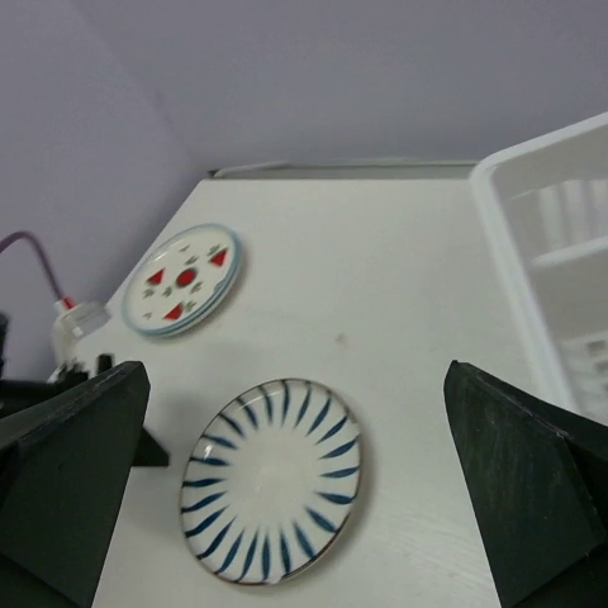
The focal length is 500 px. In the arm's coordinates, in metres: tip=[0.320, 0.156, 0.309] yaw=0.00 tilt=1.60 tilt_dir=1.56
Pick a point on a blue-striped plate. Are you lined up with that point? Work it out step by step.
Blue-striped plate: at (270, 484)
Going straight down, the gripper lands at: (493, 592)
Error right in the picture ≈ -0.184 m
Error up in the picture ≈ 0.112 m
Picture right, in the arm's axes = (cos(yaw), sin(yaw)) = (cos(0.00), sin(0.00)) = (1.000, 0.000)
Picture up, in the arm's axes = (-sin(yaw), cos(yaw)) = (0.000, 1.000)
Move = error right × picture right + error up × picture up = -0.184 × (1.000, 0.000) + 0.112 × (0.000, 1.000) = (-0.184, 0.112) m
Target = tip + move = (0.320, 0.156) + (-0.184, 0.112) = (0.136, 0.268) m
Length of the move = √((-0.184)² + 0.112²) = 0.215 m
Lined up (within 0.02 m)? 0.215 ≥ 0.02, so no
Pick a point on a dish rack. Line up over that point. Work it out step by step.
Dish rack: at (592, 205)
Going straight down, the gripper lands at: (493, 592)
Error right in the picture ≈ 0.161 m
Error up in the picture ≈ 0.257 m
Picture right, in the arm's axes = (cos(yaw), sin(yaw)) = (cos(0.00), sin(0.00)) = (1.000, 0.000)
Picture up, in the arm's axes = (-sin(yaw), cos(yaw)) = (0.000, 1.000)
Move = error right × picture right + error up × picture up = 0.161 × (1.000, 0.000) + 0.257 × (0.000, 1.000) = (0.161, 0.257) m
Target = tip + move = (0.320, 0.156) + (0.161, 0.257) = (0.481, 0.413) m
Length of the move = √(0.161² + 0.257²) = 0.303 m
Lined up before moving (within 0.02 m)? 0.303 ≥ 0.02, so no
